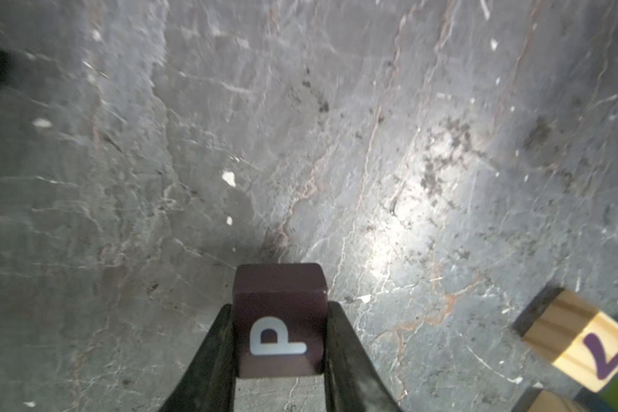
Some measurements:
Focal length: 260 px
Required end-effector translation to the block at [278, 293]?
The move is 0 cm to the left, 2 cm up and 1 cm back.
